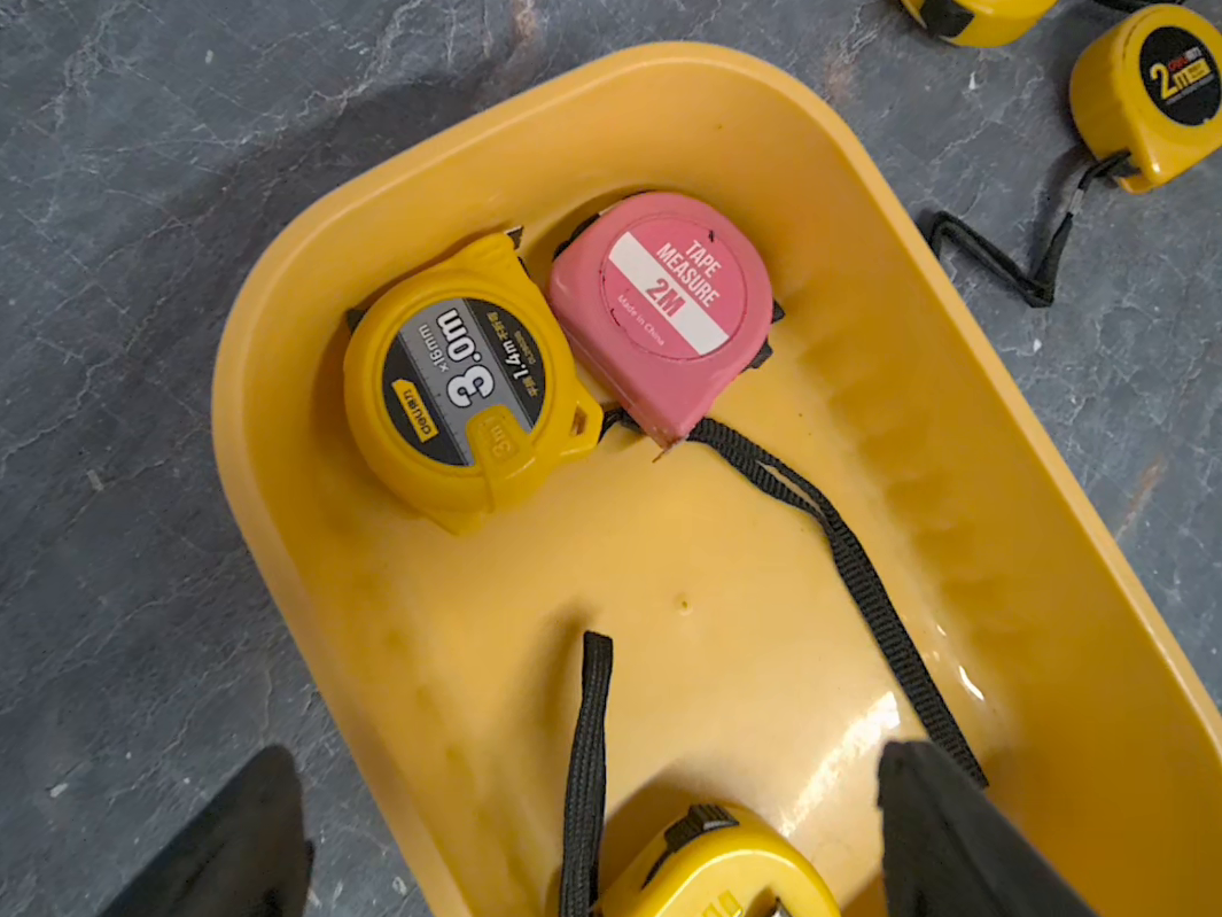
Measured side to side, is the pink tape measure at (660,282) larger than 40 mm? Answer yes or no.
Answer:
yes
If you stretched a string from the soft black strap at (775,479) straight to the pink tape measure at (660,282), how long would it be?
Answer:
66 mm
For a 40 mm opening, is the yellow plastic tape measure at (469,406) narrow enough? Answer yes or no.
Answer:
no
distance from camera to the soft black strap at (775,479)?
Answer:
232 mm
